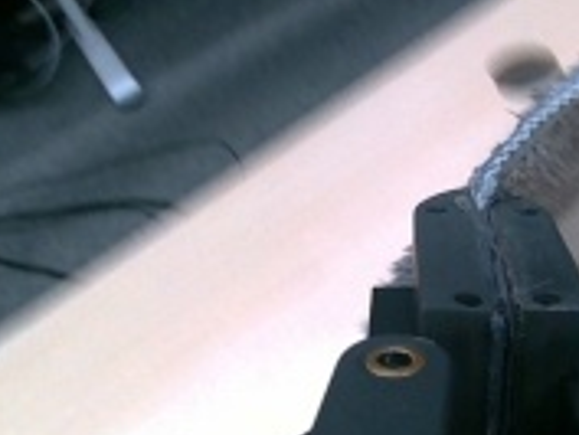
depth of point <168, 122> (m) = 1.678
additional distance point <557, 11> beyond point <289, 322> (m) = 0.102
point <4, 426> range from camera (m) = 0.419
measured distance point <266, 260> to point <4, 426> (m) = 0.167
